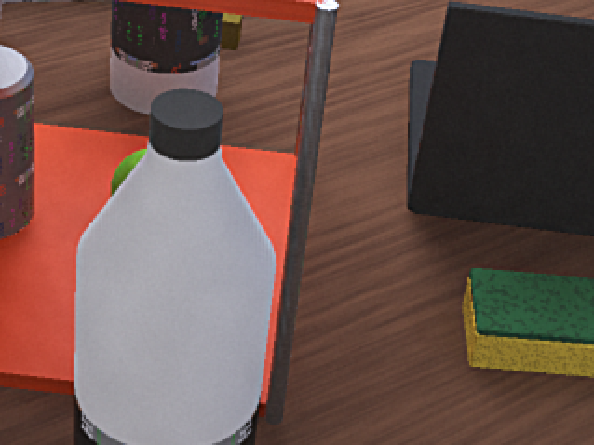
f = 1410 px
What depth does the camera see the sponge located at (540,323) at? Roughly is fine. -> Roughly 92 cm
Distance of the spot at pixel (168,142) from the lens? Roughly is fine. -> Roughly 57 cm
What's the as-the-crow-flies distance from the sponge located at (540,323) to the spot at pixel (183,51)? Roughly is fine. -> Roughly 36 cm
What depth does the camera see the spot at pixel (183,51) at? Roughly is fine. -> Roughly 109 cm
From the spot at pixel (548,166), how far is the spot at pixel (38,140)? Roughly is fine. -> Roughly 38 cm
